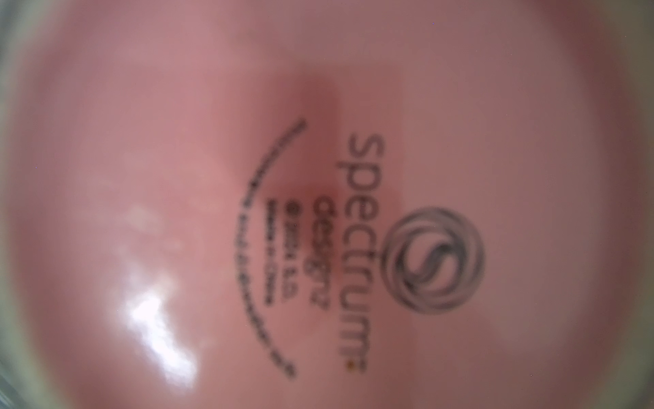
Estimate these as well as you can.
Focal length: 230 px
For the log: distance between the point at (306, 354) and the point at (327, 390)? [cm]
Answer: Close to 1.5 cm.
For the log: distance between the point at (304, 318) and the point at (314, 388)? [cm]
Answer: Close to 2.3 cm.
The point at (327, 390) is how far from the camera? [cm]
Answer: 4.9 cm, roughly.
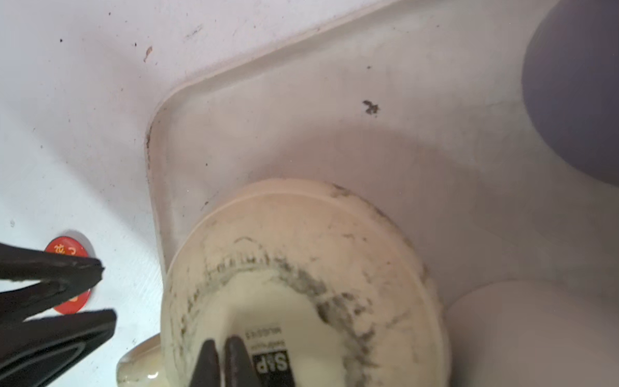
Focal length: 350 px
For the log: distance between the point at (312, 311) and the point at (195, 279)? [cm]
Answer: Close to 3.7 cm.
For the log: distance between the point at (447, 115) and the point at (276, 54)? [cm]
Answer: Close to 8.8 cm.
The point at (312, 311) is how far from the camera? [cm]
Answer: 9.9 cm, roughly.
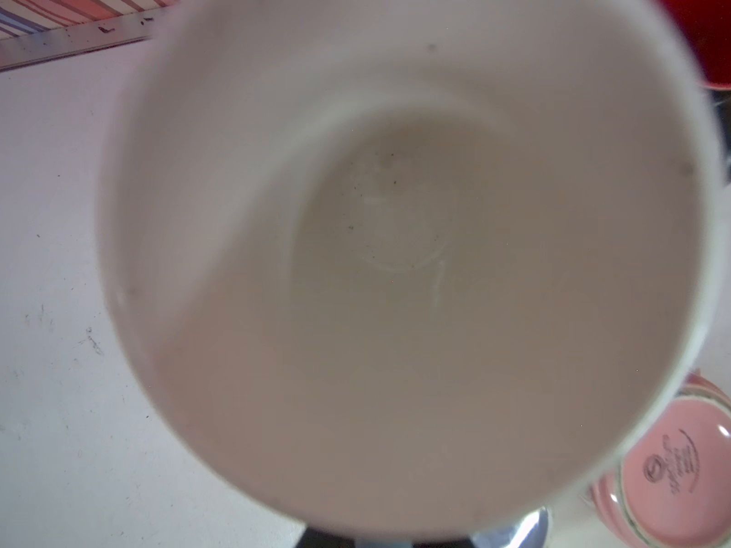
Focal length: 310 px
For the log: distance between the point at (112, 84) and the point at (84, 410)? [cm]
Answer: Close to 23.9 cm.
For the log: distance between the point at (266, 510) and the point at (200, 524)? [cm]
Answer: Close to 5.1 cm.
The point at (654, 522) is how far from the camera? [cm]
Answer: 14.0 cm, roughly.
